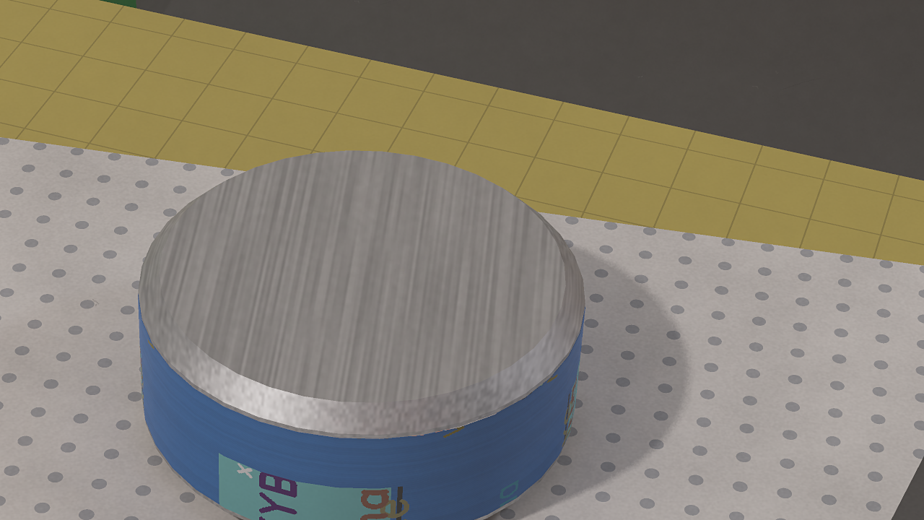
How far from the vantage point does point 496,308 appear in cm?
47.0

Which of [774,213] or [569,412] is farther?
[774,213]

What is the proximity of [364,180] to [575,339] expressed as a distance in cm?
5.8

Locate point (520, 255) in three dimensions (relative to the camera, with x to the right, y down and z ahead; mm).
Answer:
(11, -1, 483)

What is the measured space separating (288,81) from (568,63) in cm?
123.1

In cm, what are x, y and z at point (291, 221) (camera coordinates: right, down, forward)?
(-3.3, -0.7, 48.8)

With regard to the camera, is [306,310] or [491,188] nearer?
[306,310]

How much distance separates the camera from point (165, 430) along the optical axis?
0.472 metres

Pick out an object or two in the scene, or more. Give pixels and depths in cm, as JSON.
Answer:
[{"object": "can", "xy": [359, 341], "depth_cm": 46.1}]

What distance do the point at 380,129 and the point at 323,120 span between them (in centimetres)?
1.3

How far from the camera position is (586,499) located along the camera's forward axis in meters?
0.482

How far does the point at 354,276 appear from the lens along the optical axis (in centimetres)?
47.6

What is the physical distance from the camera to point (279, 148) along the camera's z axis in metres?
0.570

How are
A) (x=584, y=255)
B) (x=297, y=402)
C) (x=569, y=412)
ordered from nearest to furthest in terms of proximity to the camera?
(x=297, y=402)
(x=569, y=412)
(x=584, y=255)

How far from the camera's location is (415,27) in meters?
1.839

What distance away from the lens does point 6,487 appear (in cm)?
47.6

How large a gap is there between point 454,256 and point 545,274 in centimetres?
1.8

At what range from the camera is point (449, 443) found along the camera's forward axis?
45.3 centimetres
